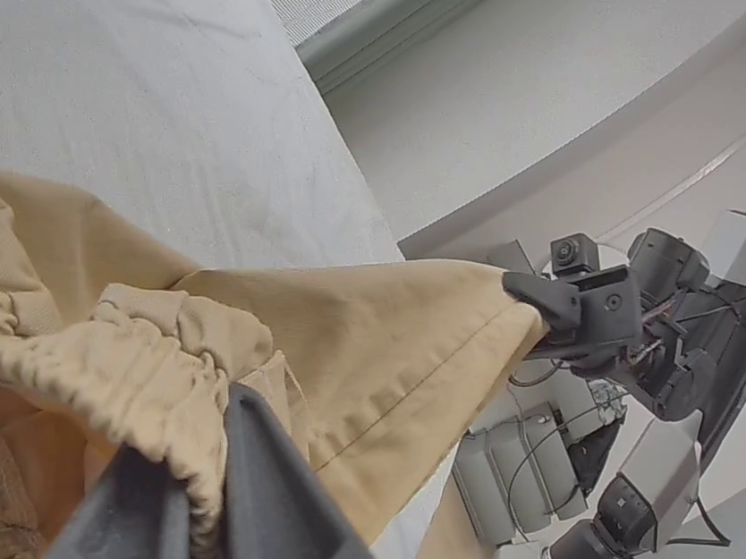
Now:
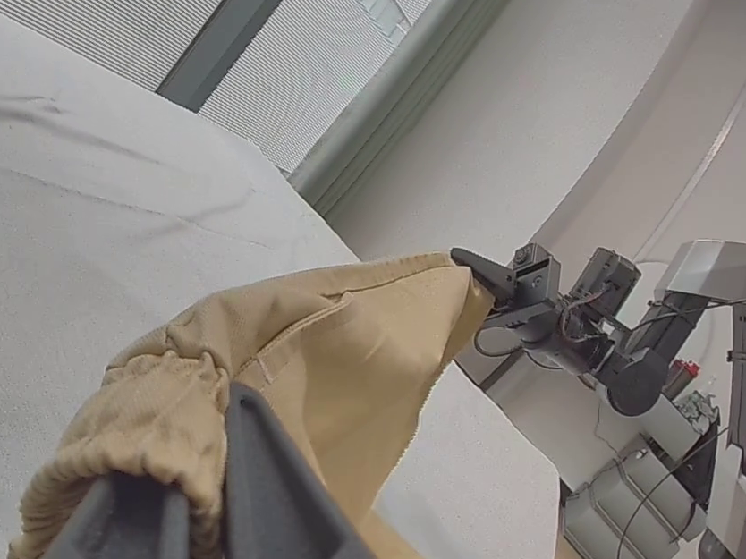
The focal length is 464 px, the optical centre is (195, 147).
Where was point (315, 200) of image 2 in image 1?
[317, 76]
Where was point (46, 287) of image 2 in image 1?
[38, 8]
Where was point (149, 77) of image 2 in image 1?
out of view
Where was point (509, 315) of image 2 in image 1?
moved
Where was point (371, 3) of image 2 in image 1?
out of view
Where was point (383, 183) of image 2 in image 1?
[382, 85]
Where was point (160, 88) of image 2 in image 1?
out of view
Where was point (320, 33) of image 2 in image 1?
out of view
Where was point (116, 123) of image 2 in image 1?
out of view
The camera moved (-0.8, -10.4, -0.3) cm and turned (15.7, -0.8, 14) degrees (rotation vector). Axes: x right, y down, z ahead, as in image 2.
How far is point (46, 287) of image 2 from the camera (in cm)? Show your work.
In image 1: (38, 8)
Lens distortion: too large to triangulate
Estimated depth ≈ 39.4 cm
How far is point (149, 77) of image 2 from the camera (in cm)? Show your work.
In image 1: out of view, so can't triangulate
Estimated depth ≈ 155.7 cm
